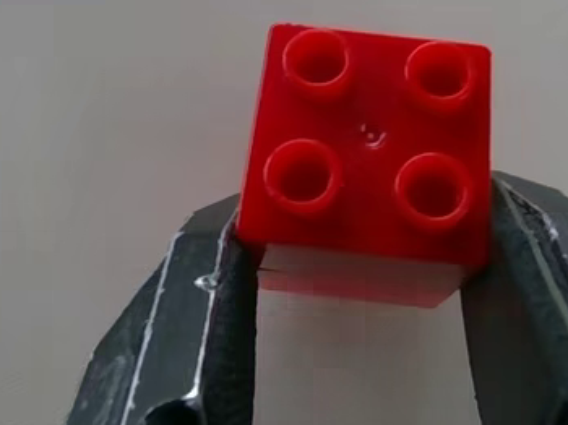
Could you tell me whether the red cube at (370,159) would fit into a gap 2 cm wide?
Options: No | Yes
No
